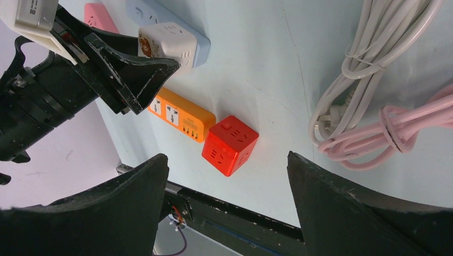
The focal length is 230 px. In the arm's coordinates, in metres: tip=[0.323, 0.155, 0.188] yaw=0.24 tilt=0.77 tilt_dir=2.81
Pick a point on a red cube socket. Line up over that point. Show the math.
Red cube socket: at (232, 138)
Going straight down, the gripper lands at: (321, 88)
Error right in the image ≈ -0.099 m
Error up in the image ≈ -0.087 m
Image right, in the arm's axes = (cos(yaw), sin(yaw)) = (cos(0.24), sin(0.24)) = (0.971, 0.238)
Image up, in the arm's axes = (-sin(yaw), cos(yaw)) = (-0.238, 0.971)
Move = error right × image right + error up × image up = -0.099 × (0.971, 0.238) + (-0.087) × (-0.238, 0.971) = (-0.075, -0.108) m
Target = tip + move = (0.323, 0.155) + (-0.075, -0.108) = (0.248, 0.047) m
Length of the move = √((-0.075)² + (-0.108)²) = 0.131 m
Already lined up (within 0.02 m)? 0.131 ≥ 0.02, so no
